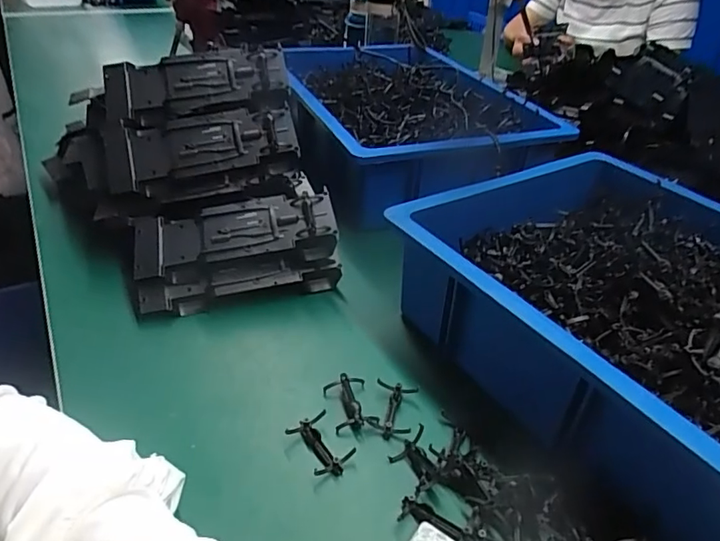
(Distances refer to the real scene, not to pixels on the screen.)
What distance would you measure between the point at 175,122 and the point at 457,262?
0.354m

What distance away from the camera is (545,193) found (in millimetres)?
555

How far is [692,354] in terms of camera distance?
0.354 metres

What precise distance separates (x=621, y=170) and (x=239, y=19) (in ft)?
2.520

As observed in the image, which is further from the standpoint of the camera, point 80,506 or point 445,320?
point 445,320

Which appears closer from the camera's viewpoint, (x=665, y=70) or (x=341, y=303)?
(x=341, y=303)

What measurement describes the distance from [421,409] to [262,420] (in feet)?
0.421

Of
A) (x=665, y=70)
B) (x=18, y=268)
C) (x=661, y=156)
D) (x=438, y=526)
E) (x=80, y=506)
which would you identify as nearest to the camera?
(x=80, y=506)

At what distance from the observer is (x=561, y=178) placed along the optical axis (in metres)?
0.567

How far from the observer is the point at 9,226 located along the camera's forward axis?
143.2 cm

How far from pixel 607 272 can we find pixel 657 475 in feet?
0.550

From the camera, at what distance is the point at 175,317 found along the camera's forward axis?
0.506 metres

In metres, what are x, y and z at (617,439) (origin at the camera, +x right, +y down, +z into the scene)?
(0.172, 0.113, 0.347)

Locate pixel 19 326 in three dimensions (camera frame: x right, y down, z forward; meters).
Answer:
(-0.794, 0.130, 1.245)

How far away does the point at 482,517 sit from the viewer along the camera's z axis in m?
0.347

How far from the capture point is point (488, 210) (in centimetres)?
52.4

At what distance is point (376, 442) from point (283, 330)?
0.504 feet

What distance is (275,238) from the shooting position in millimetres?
518

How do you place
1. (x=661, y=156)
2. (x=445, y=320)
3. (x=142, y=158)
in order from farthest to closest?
(x=661, y=156)
(x=142, y=158)
(x=445, y=320)

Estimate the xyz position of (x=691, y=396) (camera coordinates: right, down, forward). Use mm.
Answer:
(228, 87, 355)

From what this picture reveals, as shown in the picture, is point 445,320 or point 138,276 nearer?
point 445,320

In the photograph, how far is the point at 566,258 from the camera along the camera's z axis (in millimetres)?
465

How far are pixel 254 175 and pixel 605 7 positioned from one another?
1247 millimetres
